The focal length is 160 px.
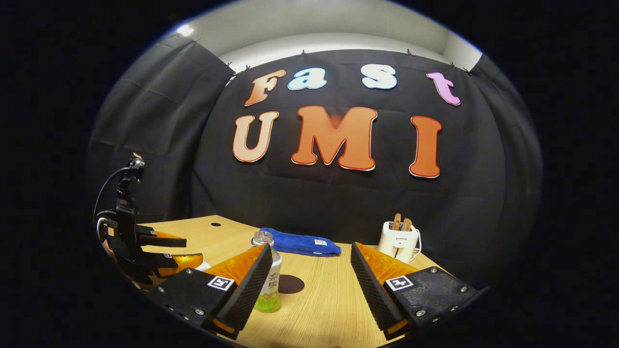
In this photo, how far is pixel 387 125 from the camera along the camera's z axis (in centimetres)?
54.5

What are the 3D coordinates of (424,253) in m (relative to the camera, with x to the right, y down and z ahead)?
(0.481, 0.363, 0.448)

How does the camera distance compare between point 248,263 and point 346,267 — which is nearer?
point 248,263

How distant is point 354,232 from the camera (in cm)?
57.4

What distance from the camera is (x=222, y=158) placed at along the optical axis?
79.6cm

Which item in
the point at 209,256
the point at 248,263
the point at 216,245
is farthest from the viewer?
the point at 216,245

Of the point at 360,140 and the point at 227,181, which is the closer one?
the point at 360,140

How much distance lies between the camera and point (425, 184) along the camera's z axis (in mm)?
475

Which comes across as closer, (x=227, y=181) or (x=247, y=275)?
(x=247, y=275)

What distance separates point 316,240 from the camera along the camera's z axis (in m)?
0.558

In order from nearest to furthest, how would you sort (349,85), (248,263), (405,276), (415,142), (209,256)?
1. (405,276)
2. (248,263)
3. (209,256)
4. (415,142)
5. (349,85)

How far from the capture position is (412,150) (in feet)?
1.646

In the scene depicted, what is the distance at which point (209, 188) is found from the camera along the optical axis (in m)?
0.797

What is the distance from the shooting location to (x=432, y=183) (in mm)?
464

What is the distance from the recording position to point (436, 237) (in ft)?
1.453

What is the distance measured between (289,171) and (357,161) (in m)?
0.281

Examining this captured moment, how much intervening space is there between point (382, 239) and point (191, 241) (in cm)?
64.6

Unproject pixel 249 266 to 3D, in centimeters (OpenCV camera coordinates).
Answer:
(-4.7, 7.7, 9.5)

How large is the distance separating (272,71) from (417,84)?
1.005 meters

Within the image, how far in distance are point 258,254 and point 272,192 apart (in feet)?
1.894

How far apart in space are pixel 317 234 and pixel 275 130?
57.6 cm

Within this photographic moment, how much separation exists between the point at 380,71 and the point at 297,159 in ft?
2.487

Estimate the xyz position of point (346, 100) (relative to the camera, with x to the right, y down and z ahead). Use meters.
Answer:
(0.165, -0.408, 0.623)
